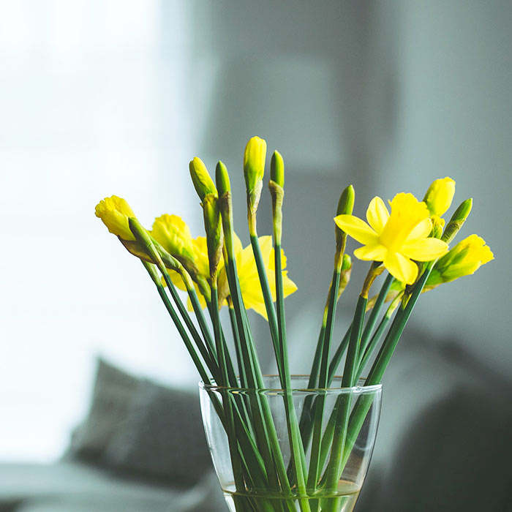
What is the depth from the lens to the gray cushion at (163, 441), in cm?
356.9
